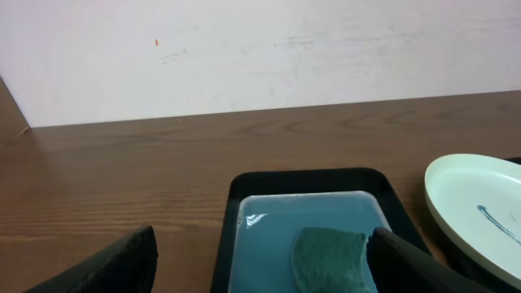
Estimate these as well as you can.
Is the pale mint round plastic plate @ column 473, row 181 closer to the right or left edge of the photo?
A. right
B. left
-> A.
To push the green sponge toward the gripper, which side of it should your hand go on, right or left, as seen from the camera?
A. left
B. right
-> B.
